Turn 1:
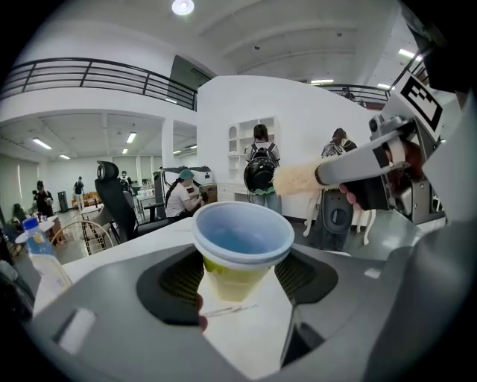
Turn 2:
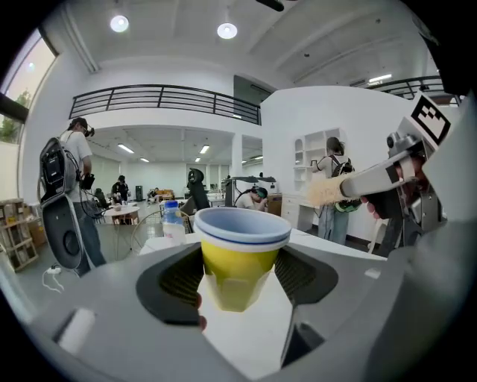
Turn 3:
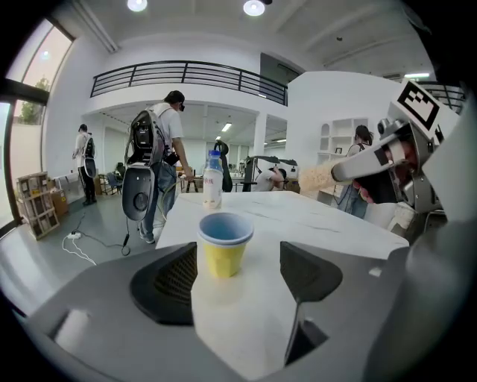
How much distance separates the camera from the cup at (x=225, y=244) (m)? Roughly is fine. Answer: about 0.1m
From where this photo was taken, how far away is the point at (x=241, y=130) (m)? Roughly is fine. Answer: about 4.8m
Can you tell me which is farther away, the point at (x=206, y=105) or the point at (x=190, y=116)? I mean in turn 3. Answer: the point at (x=190, y=116)
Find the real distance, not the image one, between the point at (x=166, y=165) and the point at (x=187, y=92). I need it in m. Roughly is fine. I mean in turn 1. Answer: about 2.4m
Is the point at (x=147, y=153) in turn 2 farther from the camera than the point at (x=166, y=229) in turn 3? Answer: yes
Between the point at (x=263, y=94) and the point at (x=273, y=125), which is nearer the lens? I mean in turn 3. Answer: the point at (x=263, y=94)
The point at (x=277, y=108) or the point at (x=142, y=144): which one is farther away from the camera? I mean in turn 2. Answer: the point at (x=142, y=144)
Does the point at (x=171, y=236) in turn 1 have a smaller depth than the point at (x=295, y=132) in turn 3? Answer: yes
